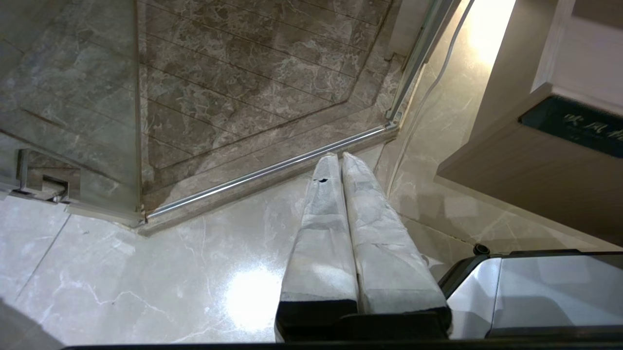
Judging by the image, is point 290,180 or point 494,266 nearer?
point 494,266

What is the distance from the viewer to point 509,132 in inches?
11.51

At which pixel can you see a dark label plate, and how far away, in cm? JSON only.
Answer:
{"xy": [574, 126], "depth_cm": 25.4}

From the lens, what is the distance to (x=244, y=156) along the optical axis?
60.6cm

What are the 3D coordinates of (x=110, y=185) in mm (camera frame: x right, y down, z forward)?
(-327, 11, 523)

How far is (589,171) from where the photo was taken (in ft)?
0.998

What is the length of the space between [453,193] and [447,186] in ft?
0.199

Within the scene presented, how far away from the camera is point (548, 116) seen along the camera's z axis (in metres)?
0.253

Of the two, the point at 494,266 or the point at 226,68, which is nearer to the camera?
the point at 494,266

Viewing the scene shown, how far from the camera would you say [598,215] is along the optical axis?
37.8 cm

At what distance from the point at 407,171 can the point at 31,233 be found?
0.724 m

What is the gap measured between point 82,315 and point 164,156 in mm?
313

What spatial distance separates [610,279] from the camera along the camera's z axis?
388 mm

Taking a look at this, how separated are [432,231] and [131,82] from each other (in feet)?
2.158

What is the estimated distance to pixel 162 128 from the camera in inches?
24.86

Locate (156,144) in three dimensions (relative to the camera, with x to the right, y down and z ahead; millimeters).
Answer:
(-298, -69, 623)

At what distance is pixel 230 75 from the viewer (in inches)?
25.96
